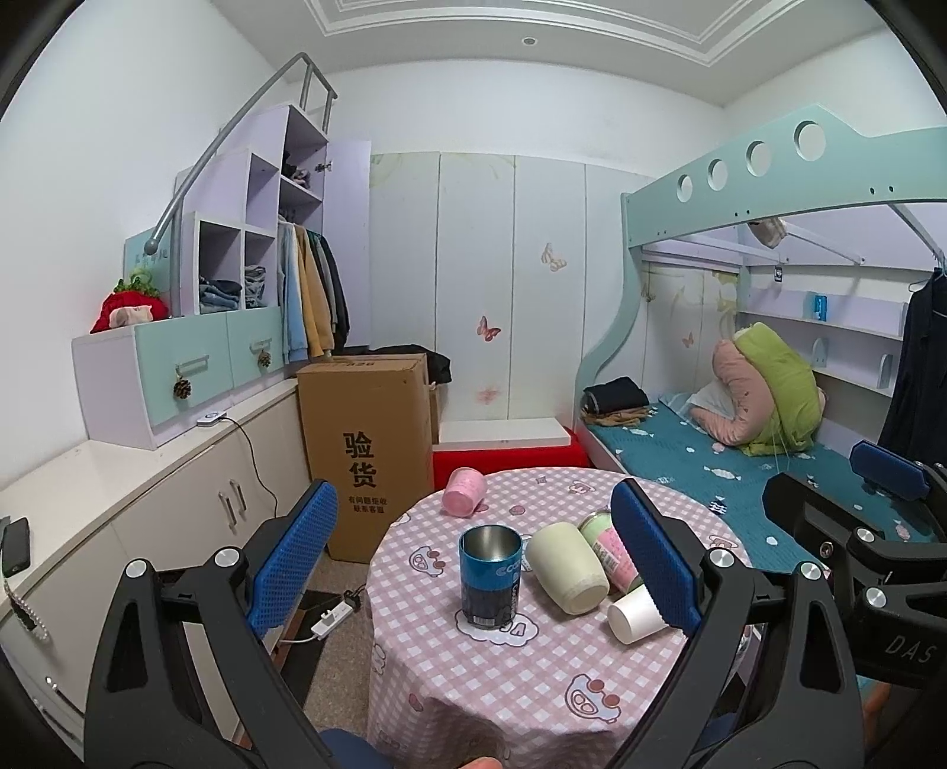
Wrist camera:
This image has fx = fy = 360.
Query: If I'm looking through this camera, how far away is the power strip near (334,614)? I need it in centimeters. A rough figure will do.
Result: I'd estimate 102 centimeters.
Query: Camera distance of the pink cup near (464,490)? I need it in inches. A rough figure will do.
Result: 22 inches.
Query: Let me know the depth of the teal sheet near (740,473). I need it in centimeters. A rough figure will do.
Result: I'd say 113 centimeters.
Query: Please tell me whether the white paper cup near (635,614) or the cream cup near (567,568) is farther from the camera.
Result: The cream cup is more distant.
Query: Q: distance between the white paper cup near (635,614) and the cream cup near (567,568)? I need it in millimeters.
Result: That's roughly 99 millimeters.
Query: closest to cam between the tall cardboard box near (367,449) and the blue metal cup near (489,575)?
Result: The blue metal cup is closer.
